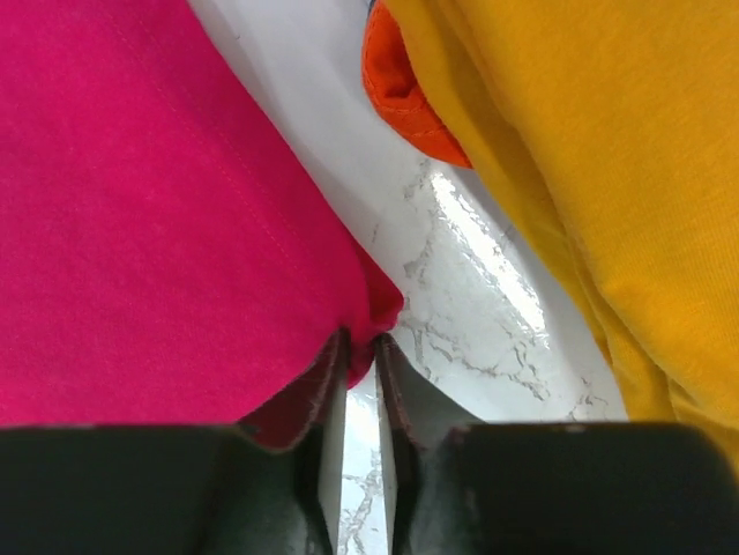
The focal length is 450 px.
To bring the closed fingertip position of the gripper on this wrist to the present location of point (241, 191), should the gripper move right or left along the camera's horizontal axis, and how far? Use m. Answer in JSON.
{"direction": "left", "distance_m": 0.036}

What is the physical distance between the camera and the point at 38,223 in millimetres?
140

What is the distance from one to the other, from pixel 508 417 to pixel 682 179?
10.6 centimetres

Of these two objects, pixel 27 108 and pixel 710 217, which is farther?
pixel 27 108

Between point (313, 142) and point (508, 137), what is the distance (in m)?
0.06

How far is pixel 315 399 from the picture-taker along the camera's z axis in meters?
0.09

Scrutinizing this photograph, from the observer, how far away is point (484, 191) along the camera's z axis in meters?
0.14

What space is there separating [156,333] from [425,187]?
0.326ft

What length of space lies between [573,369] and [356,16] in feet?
0.43

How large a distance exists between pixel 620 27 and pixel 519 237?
0.08 metres

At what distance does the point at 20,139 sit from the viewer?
133mm

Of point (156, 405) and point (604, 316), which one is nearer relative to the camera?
point (604, 316)

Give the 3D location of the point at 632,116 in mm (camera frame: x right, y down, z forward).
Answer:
(43, -26, 72)

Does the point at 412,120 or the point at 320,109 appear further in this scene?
the point at 320,109

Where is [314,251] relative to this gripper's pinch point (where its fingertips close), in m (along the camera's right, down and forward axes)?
(-0.014, -0.029, -0.009)

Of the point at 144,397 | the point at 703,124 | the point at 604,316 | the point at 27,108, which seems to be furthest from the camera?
the point at 144,397

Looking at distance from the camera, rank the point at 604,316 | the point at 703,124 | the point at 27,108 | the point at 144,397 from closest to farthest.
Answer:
the point at 703,124 → the point at 604,316 → the point at 27,108 → the point at 144,397

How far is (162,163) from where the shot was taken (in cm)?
13.4

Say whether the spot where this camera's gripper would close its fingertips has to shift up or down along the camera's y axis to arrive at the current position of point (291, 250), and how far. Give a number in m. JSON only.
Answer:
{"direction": "up", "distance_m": 0.029}

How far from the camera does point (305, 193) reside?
0.14 metres

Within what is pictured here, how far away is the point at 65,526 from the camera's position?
3.0 cm

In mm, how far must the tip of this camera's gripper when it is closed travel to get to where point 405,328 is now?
16

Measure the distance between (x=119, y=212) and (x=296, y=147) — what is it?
0.190 ft

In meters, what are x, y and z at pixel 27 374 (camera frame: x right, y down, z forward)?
(-0.117, 0.033, 0.153)

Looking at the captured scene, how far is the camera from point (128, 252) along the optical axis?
141 millimetres

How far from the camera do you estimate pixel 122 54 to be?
12.6cm

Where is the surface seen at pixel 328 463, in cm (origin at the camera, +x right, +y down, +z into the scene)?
(-0.7, 3.2, 7.8)
